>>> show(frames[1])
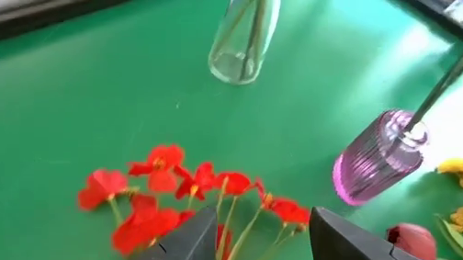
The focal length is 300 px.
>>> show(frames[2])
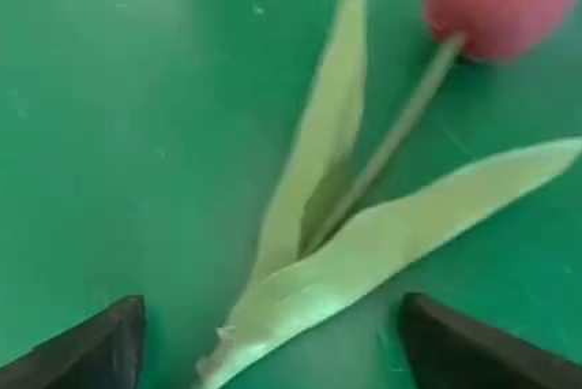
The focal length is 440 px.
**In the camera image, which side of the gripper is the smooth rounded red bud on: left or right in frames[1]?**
right

